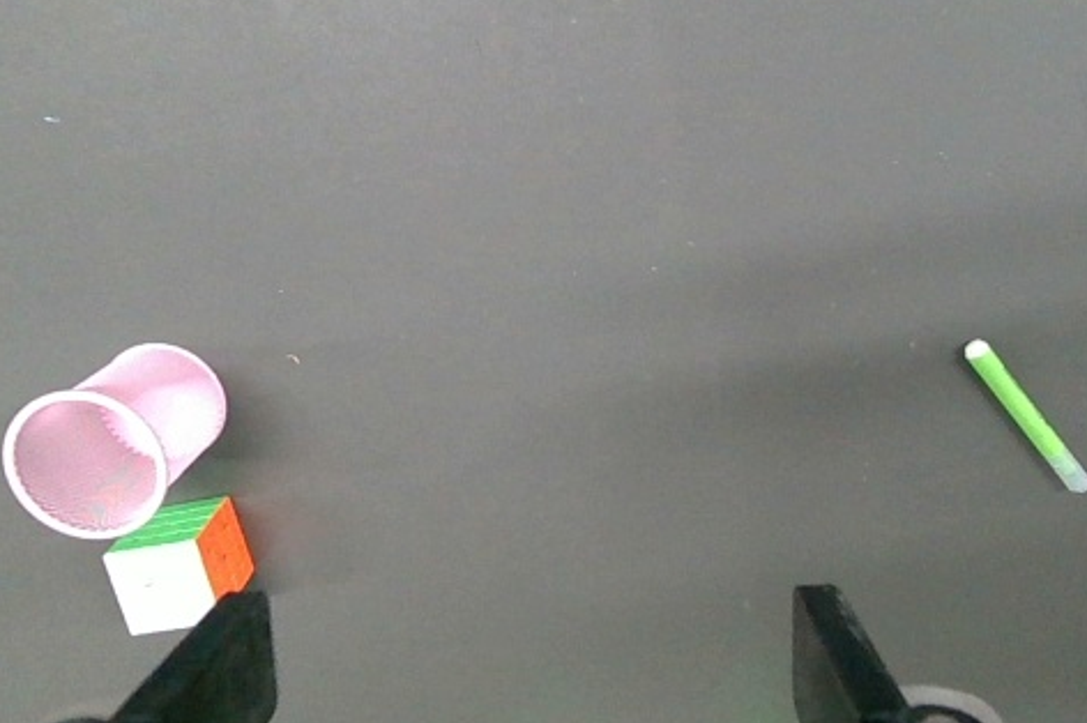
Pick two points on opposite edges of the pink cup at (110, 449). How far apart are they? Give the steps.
True span: about 13.0 cm
Edge pixels: (19, 499), (222, 390)
Span in the image = sqrt((222 - 19)^2 + (499 - 390)^2) = 230 px
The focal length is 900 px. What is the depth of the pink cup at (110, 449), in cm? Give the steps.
Depth = focal length * true span / span in the image = 900 * 13.0 / 230 = 50.9 cm
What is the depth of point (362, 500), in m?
0.609
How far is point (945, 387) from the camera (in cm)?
58.6
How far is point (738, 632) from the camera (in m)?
0.636
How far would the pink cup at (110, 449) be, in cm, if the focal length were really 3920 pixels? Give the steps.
Depth = focal length * true span / span in the image = 3920 * 13.0 / 230 = 221.6 cm
